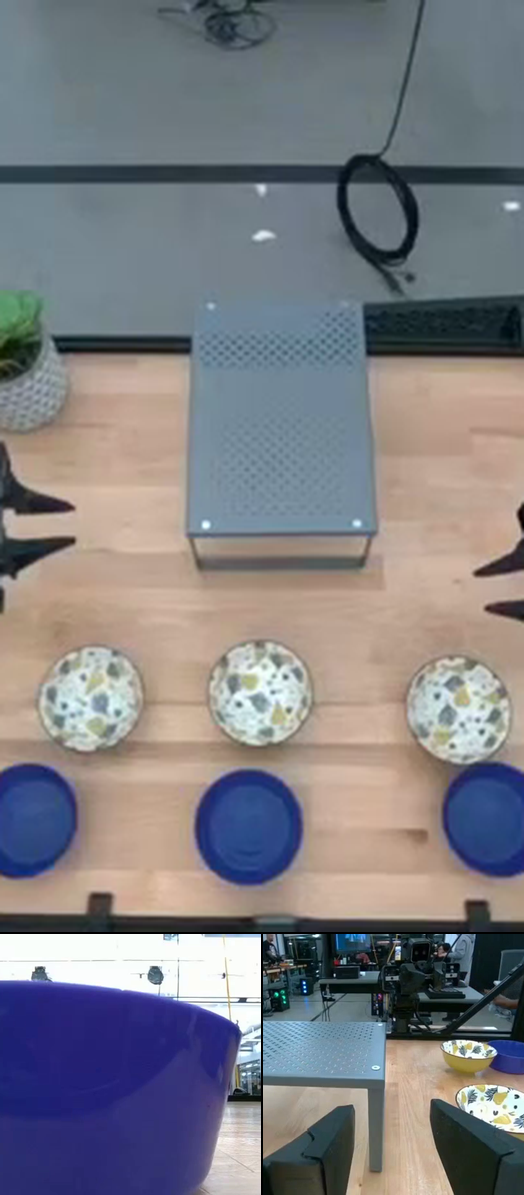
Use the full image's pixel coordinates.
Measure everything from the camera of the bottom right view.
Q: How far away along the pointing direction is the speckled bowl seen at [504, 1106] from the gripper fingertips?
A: 24.1 centimeters
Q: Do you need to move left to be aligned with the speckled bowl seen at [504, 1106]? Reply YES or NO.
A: NO
